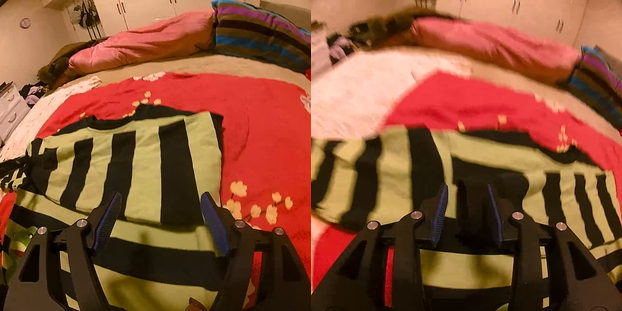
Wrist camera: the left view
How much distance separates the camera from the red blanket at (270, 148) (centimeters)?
18.0 cm
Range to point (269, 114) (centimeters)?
22.2 cm
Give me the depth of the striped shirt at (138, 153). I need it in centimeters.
22.7 cm
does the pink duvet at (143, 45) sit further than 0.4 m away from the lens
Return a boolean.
true
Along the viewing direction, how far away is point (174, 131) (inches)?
8.9 in
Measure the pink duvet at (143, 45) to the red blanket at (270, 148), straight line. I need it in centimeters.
65.7 cm
